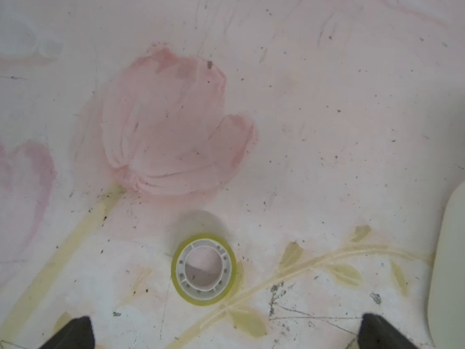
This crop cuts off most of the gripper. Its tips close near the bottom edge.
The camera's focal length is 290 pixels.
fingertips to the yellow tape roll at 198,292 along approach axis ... 3 inches
